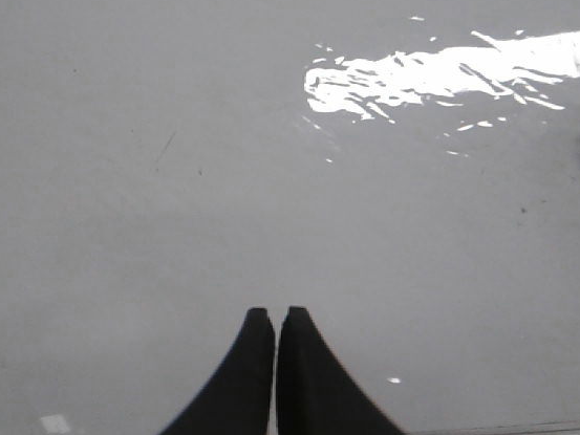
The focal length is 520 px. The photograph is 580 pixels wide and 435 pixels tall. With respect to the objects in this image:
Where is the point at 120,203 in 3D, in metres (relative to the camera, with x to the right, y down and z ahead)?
(-0.077, -0.006, 0.232)

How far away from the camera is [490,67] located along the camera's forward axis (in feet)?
0.773

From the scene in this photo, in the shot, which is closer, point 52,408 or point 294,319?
point 294,319

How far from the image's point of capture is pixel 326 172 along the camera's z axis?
0.230 m

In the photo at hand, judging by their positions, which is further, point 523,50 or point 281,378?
point 523,50

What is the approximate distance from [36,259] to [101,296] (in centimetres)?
3.4

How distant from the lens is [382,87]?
0.236 metres

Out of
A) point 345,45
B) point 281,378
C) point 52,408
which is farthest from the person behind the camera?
point 345,45

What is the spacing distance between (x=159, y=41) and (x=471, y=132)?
0.493ft

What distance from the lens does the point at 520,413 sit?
8.30 inches

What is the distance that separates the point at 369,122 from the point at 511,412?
5.20 inches

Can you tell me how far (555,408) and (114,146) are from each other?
0.215 m

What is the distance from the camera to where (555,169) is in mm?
227

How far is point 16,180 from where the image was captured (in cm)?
23.5

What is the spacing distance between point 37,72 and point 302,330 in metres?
0.209

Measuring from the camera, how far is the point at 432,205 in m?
0.226

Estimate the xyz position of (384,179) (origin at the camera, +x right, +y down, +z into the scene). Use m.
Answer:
(0.042, -0.017, 0.229)

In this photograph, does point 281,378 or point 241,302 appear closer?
point 281,378

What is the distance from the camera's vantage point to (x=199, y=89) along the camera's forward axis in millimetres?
239

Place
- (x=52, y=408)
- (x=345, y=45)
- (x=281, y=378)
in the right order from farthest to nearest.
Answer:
(x=345, y=45)
(x=52, y=408)
(x=281, y=378)

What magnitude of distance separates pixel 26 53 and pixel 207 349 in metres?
0.164

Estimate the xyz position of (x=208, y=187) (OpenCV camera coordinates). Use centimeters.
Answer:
(-3.7, -1.4, 23.1)

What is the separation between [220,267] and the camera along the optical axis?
0.739 ft
